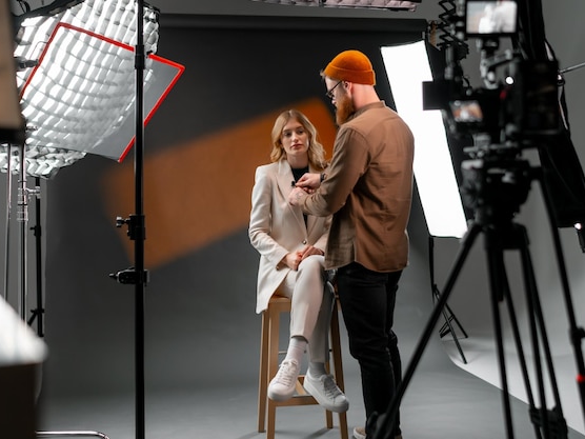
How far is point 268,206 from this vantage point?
291 centimetres

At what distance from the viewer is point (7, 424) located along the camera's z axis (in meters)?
0.48

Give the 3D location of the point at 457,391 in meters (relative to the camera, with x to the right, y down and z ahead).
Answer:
(0.80, 0.83, 3.40)

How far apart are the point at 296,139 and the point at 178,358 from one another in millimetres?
1471

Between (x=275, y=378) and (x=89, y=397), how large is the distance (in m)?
1.31

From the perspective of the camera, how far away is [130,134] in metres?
2.29

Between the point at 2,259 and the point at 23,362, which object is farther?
the point at 2,259

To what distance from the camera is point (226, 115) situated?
12.8ft

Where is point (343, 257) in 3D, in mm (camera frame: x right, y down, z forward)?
(170, 126, 2345)

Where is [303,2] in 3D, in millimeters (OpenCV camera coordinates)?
(32, -623, 2020)

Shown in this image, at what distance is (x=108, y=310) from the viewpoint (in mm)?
3715

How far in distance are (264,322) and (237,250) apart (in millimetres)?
1113

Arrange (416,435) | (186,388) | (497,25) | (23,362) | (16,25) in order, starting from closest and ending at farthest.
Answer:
(23,362) → (497,25) → (16,25) → (416,435) → (186,388)

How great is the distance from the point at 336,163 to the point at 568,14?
2.63 meters

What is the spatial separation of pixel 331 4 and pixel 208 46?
78.2 inches

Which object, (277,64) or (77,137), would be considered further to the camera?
(277,64)

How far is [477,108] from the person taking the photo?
1.32 metres

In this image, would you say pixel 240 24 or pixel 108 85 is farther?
pixel 240 24

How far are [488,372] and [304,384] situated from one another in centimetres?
150

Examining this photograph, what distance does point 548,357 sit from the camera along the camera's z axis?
1372mm

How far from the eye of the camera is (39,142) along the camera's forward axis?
2.02 m

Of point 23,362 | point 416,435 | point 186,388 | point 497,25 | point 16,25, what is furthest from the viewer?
point 186,388

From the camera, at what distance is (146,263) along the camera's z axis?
3759 mm
